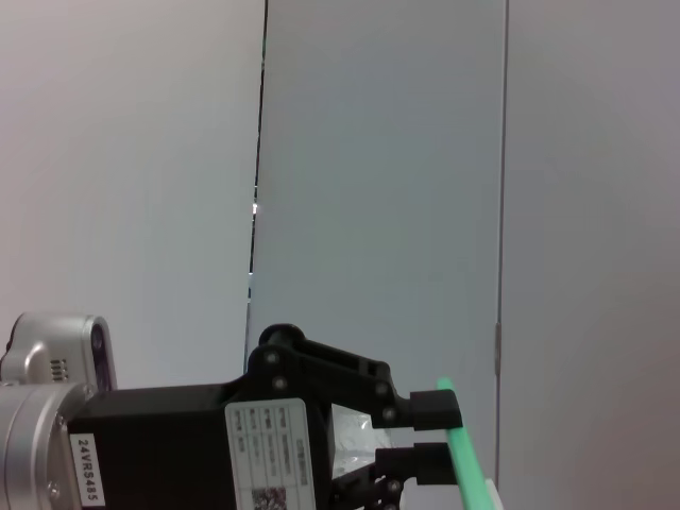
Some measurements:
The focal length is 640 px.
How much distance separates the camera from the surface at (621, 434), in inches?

From the lens, the surface at (621, 434) is about 19.8 in away.

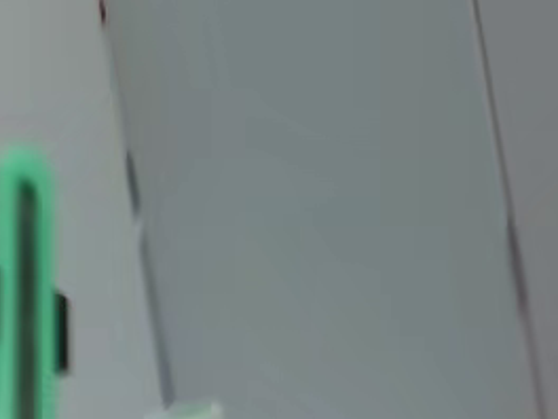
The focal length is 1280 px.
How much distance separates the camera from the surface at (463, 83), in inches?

From the lens, the surface at (463, 83) is about 26.8 in away.

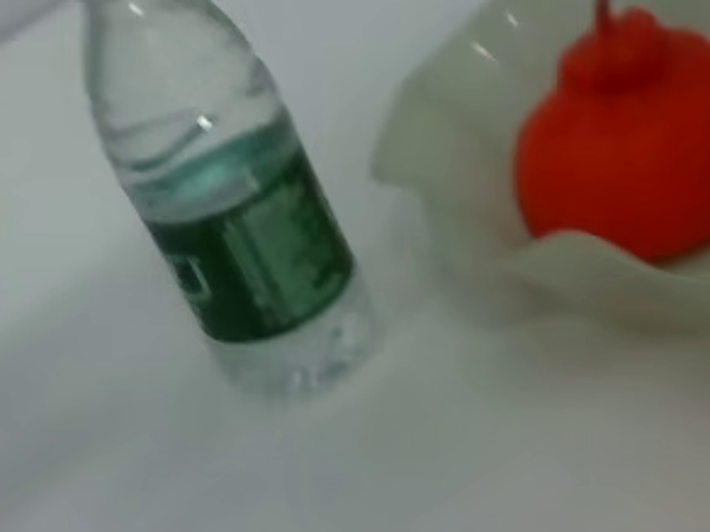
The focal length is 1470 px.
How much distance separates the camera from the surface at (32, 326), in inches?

From the lens, the surface at (32, 326) is about 23.9 in away.

